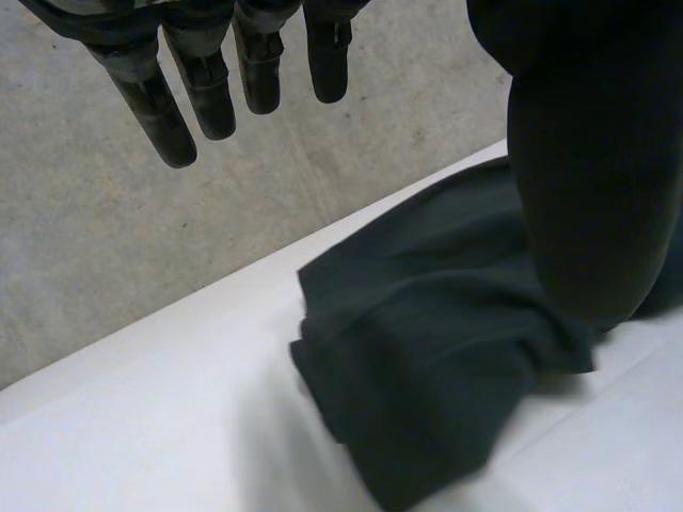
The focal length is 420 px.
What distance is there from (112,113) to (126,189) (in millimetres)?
96

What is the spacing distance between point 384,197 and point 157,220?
1.055 ft

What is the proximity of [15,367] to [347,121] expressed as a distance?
21.26 inches

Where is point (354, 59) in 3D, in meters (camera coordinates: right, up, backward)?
(0.018, 0.292, -0.607)

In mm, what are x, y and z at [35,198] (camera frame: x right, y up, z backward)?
(-375, 74, -508)

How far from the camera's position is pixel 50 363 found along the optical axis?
0.52 metres

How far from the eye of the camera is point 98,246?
1.741 ft

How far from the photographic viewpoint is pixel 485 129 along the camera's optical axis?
0.68 m

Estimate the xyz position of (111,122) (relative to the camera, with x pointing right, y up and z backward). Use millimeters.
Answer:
(-292, 174, -525)

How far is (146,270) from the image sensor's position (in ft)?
1.80

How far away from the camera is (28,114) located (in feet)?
1.64

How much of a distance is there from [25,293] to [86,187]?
0.15 m

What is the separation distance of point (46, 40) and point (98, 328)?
0.36 meters

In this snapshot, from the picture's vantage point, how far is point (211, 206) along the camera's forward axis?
1.857ft

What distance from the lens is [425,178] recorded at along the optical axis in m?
0.65

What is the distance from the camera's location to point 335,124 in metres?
0.61

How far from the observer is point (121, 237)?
53.7 cm

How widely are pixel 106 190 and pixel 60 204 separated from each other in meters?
0.06
